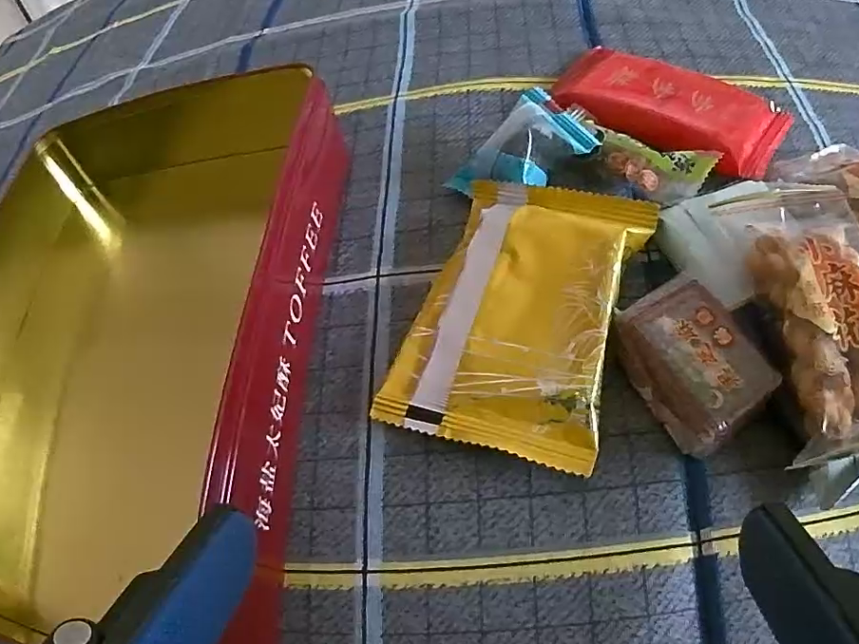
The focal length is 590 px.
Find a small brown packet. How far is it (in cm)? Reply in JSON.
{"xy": [689, 360], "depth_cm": 17.0}
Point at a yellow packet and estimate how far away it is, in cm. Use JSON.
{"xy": [504, 351], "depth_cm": 18.5}
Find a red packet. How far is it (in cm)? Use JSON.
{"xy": [668, 107], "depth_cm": 23.3}
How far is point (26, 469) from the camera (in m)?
0.193
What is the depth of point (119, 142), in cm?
24.3
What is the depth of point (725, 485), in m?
0.171
